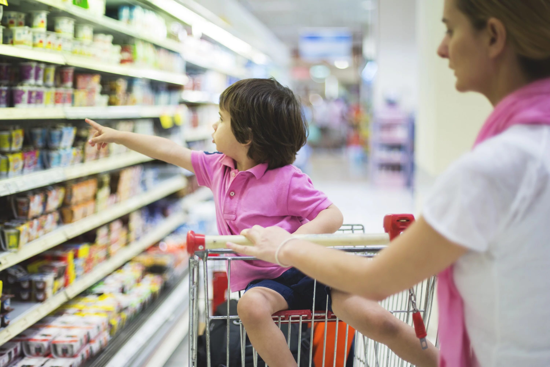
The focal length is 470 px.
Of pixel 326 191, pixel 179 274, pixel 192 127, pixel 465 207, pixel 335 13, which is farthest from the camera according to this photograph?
pixel 335 13

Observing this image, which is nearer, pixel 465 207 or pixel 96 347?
pixel 465 207

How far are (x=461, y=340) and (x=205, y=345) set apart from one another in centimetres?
124

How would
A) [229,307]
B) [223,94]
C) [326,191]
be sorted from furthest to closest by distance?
[326,191] > [229,307] > [223,94]

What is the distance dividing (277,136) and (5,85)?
1.22 meters

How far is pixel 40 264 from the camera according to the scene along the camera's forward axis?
236 cm

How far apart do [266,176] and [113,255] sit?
1614mm

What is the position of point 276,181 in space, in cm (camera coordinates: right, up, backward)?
(1, 1, -174)

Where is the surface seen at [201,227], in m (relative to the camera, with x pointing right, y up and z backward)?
(-0.71, -0.42, -4.50)

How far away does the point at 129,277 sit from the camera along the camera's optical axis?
10.2ft

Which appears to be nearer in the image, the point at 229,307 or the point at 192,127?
the point at 229,307

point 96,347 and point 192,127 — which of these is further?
point 192,127

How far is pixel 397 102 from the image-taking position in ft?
30.2

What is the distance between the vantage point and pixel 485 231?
89cm

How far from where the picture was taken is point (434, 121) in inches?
151

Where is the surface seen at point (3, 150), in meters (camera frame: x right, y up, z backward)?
(-1.18, 0.14, -2.03)

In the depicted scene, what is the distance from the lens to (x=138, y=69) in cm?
309

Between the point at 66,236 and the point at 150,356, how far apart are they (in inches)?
34.1

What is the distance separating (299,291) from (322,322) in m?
0.30

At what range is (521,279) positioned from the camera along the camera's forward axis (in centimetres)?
94

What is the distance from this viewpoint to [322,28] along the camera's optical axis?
1290cm

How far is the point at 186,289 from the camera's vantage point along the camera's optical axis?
3.66 metres

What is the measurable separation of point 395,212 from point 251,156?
5785 mm
